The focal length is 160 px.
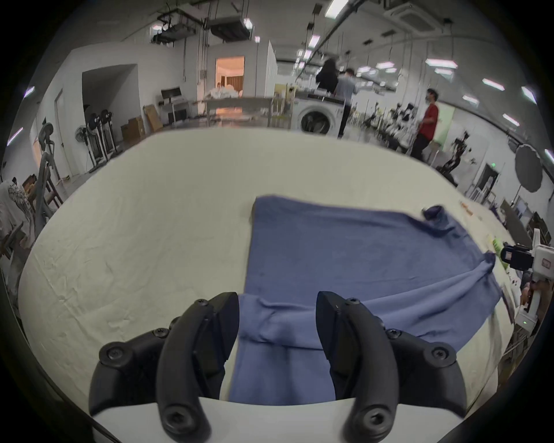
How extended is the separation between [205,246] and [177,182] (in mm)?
228

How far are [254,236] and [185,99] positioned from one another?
651.1 cm

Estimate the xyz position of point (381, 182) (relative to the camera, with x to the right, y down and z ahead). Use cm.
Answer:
(33.3, -12.6, 44.4)

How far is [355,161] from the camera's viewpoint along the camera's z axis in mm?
544

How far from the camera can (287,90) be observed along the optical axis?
5380 mm

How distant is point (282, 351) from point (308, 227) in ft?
0.609

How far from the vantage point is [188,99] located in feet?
13.925

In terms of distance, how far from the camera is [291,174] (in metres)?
0.408

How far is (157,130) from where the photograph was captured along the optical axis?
3.559 meters

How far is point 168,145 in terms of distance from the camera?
0.570 metres

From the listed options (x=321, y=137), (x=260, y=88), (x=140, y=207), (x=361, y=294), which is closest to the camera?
(x=361, y=294)

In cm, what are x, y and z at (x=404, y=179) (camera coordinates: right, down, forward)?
(50.9, -16.9, 51.0)

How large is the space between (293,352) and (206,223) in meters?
0.229

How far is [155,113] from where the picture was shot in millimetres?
3314

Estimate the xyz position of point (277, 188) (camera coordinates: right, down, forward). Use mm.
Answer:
(-1, -73, 352)

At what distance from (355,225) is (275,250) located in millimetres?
158

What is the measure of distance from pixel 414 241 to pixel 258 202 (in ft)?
1.091

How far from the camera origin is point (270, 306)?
16.9cm

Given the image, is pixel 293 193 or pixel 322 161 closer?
pixel 293 193

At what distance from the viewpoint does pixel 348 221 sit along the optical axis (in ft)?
0.926

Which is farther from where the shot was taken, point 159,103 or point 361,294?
point 159,103

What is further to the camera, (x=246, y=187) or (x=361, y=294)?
(x=246, y=187)

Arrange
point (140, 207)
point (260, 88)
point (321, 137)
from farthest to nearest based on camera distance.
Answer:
1. point (260, 88)
2. point (321, 137)
3. point (140, 207)
